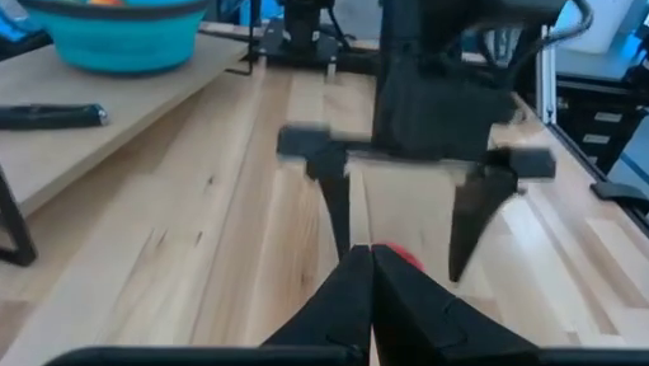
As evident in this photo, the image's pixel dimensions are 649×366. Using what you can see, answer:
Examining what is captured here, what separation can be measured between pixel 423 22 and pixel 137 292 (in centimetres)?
25.3

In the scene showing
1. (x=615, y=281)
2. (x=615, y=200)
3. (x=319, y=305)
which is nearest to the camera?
(x=319, y=305)

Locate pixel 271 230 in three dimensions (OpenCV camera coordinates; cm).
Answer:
(-4.4, 3.9, 34.2)

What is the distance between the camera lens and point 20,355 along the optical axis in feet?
0.775

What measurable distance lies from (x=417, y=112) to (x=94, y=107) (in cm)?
28.5

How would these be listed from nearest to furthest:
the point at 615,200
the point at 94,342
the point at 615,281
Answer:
the point at 94,342 → the point at 615,281 → the point at 615,200

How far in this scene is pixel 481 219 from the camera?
268 mm

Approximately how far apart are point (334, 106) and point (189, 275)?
0.326 m

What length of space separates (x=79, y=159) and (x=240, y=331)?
7.24 inches

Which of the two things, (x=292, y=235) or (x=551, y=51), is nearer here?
(x=292, y=235)

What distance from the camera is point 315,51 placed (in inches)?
25.38

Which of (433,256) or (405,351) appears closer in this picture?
(405,351)

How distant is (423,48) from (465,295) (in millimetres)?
181

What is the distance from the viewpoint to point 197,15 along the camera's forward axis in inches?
17.51

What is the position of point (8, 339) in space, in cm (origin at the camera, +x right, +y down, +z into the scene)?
(-18.5, 9.2, 24.3)

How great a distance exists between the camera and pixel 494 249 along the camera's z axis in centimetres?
34.9

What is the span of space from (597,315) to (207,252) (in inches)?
11.75

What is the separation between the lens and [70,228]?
321 millimetres

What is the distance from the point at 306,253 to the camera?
0.324 m

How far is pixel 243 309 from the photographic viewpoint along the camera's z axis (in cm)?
27.6

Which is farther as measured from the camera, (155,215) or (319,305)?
(155,215)

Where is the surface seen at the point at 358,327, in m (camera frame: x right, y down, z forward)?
(0.005, 0.022, 0.062)

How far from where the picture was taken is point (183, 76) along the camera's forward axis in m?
0.464
